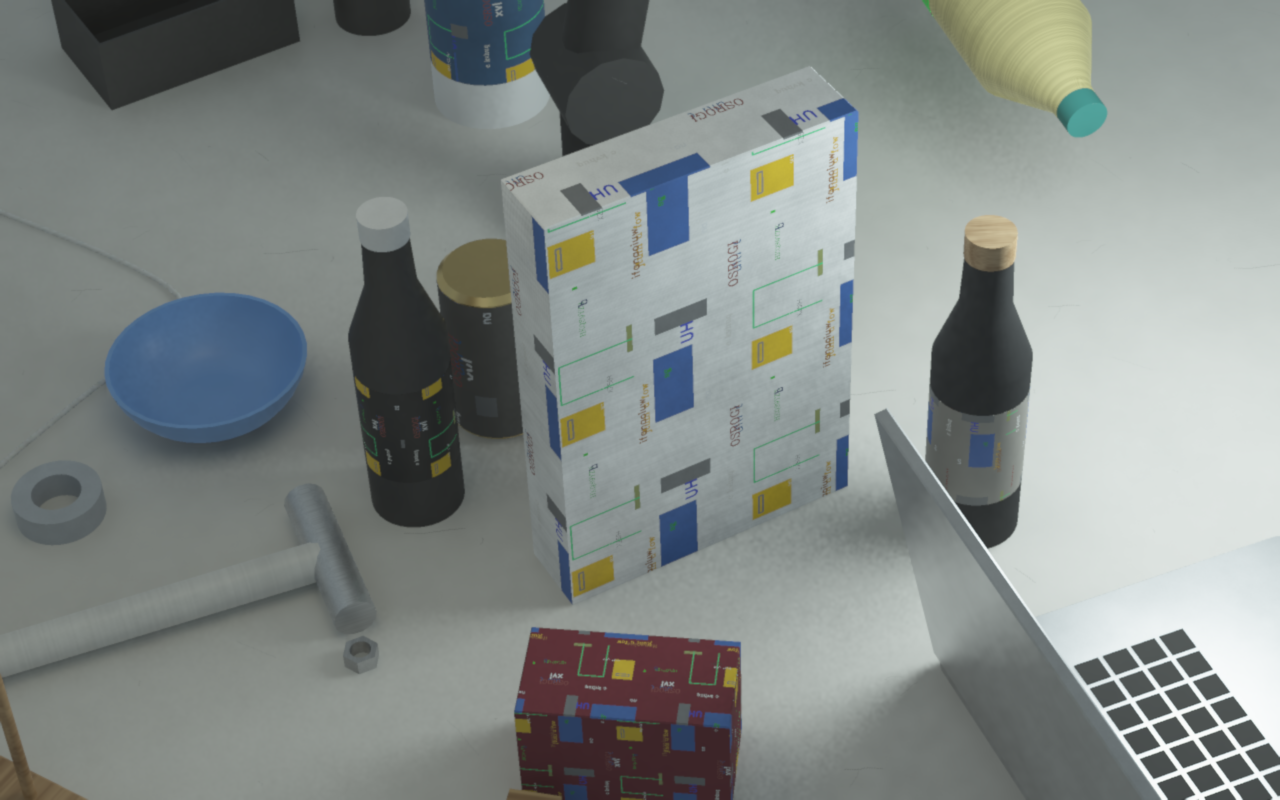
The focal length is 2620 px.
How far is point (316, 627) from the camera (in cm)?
159.6
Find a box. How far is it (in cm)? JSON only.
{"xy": [684, 328], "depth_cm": 150.2}
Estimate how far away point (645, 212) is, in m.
1.430
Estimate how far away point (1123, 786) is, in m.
1.228
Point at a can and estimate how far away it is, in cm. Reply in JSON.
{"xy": [481, 338], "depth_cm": 164.7}
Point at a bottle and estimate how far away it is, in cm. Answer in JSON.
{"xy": [982, 386], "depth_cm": 153.1}
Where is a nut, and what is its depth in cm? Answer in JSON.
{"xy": [357, 648], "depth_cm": 157.7}
